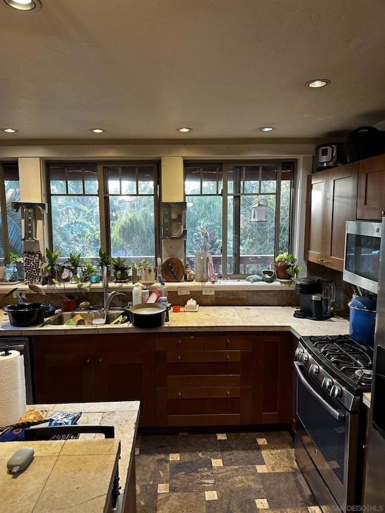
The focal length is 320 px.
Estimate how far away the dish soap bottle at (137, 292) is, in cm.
284.8
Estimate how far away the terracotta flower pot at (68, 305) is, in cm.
296.7
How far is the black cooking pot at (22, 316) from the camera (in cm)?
255.3
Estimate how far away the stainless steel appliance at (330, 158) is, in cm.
275.8
